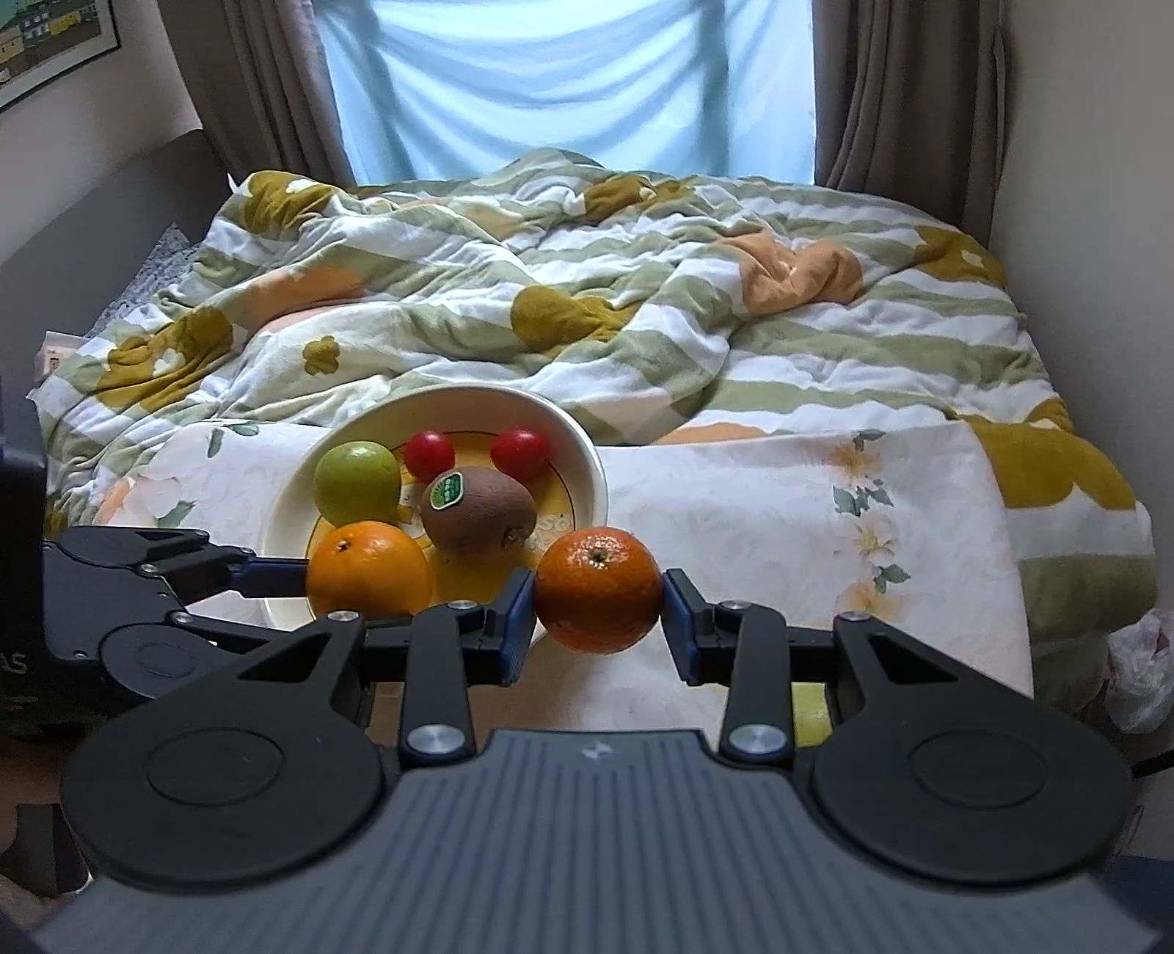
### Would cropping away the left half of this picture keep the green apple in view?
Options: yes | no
no

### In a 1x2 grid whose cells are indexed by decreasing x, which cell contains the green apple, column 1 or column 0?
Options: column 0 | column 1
column 1

